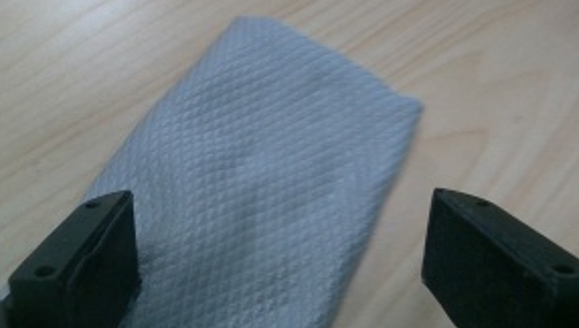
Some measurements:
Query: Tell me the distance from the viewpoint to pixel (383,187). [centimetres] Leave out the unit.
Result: 13.9
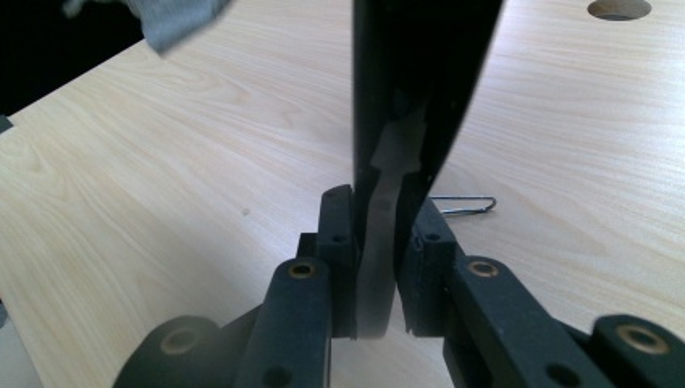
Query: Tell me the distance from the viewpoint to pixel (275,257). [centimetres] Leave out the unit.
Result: 22.5
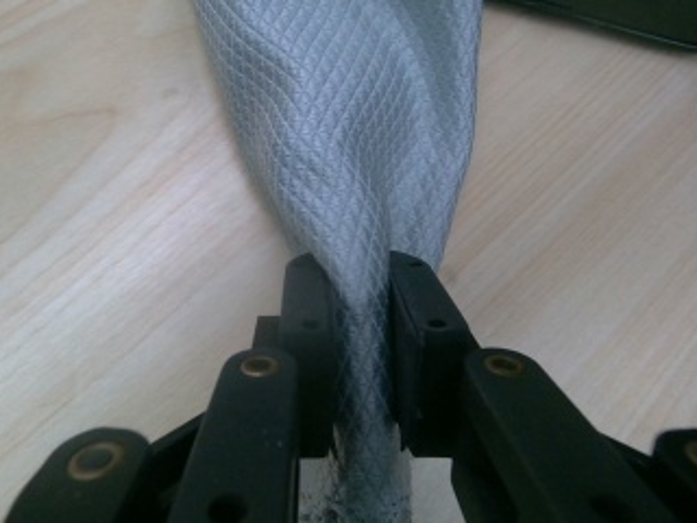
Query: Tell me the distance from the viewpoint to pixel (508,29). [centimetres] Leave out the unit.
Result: 14.3
